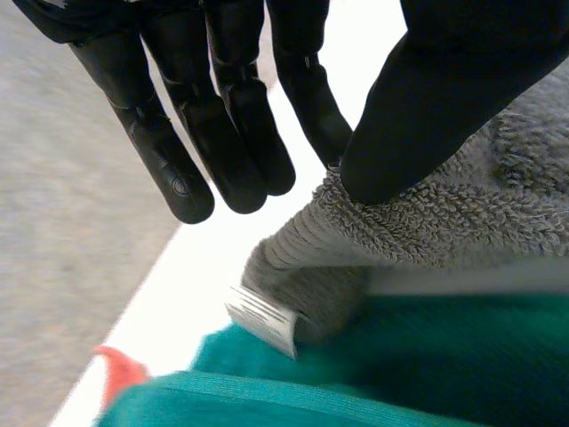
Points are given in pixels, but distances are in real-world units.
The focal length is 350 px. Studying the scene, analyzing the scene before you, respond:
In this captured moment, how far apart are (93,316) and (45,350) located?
0.069m

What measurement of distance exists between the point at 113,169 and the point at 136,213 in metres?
0.072

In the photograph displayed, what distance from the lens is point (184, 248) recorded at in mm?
479

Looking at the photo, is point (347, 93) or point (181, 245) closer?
point (347, 93)

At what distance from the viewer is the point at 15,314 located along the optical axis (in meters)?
0.448

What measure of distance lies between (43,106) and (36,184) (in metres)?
0.104

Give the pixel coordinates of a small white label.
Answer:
(262, 318)

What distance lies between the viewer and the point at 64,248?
0.475 metres

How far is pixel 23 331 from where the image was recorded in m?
0.453

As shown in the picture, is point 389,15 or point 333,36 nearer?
point 389,15

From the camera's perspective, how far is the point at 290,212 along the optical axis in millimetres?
317

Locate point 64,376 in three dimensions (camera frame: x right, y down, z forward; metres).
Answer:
(-0.307, 0.222, 0.480)

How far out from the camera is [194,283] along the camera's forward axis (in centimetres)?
38.1

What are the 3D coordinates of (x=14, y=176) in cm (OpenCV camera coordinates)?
(-34.6, -5.1, 44.2)

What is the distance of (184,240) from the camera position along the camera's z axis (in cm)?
50.1

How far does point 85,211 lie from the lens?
48.7 centimetres

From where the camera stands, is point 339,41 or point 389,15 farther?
point 339,41

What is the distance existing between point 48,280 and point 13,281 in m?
0.037
